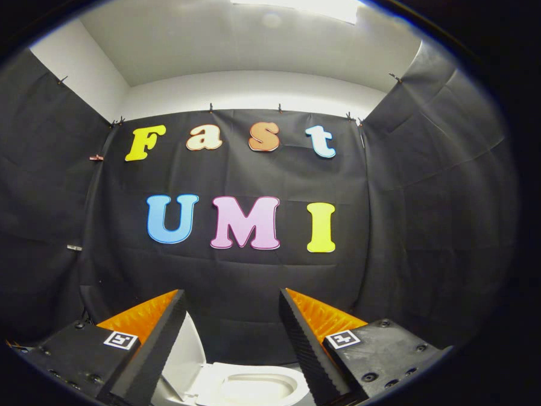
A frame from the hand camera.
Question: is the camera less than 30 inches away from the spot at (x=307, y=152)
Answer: No

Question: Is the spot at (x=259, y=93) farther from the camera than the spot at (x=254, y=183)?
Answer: Yes

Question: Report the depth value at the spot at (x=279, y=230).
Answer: Approximately 39 inches.

